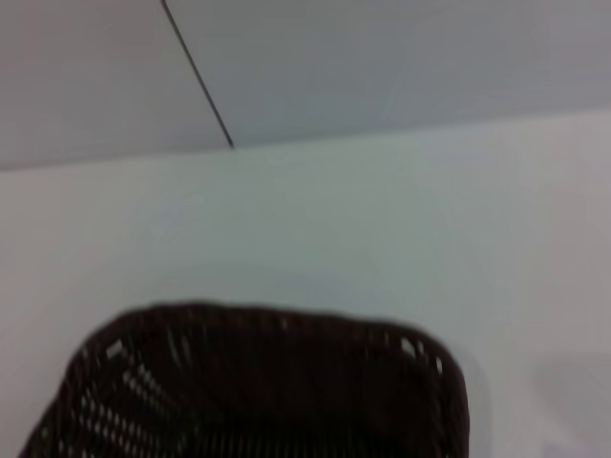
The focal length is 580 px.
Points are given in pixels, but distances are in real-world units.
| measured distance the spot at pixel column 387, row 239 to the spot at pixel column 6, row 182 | 40.4 cm |
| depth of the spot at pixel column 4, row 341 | 47.6 cm |
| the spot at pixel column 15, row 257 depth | 53.3 cm |
